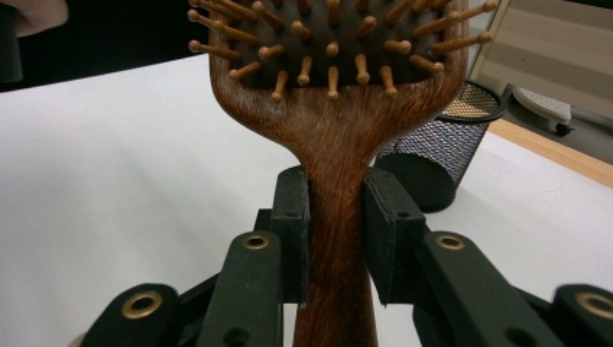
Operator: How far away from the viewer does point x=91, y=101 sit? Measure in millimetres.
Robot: ~394 millimetres
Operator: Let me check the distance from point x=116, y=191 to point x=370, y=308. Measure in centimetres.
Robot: ~27 centimetres
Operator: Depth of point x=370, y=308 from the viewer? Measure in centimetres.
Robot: ~9 centimetres
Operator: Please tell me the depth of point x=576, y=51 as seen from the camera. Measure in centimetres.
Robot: ~108 centimetres
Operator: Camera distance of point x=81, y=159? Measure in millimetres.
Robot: ~310 millimetres
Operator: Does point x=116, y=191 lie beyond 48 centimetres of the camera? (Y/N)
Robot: N
